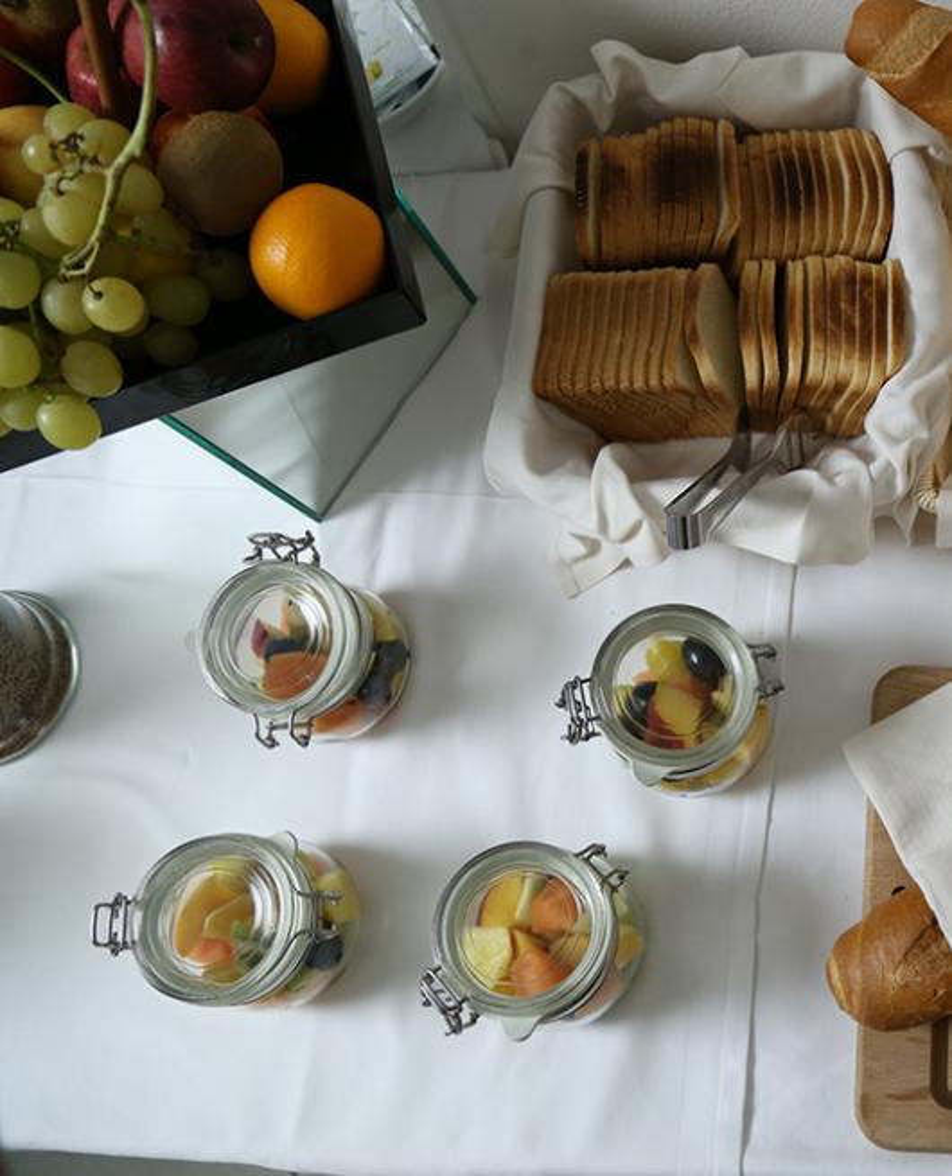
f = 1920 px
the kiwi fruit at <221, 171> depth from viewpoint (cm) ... 97.4
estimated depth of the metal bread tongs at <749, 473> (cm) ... 107.2
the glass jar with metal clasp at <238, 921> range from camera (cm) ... 105.1
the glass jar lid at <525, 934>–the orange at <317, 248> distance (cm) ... 37.3
